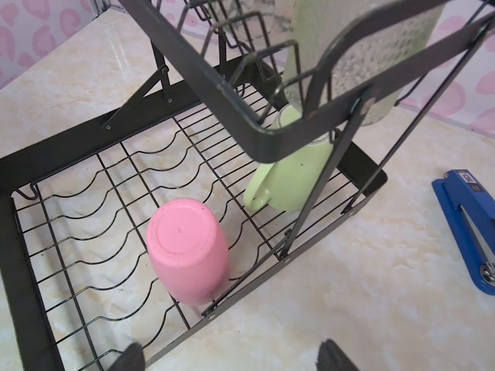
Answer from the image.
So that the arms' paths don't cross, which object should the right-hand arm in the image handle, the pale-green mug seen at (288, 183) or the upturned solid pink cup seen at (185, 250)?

the pale-green mug

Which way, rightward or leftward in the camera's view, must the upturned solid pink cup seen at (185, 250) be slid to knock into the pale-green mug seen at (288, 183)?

rightward

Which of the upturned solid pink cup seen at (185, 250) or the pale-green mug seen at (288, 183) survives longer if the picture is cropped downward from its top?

the upturned solid pink cup

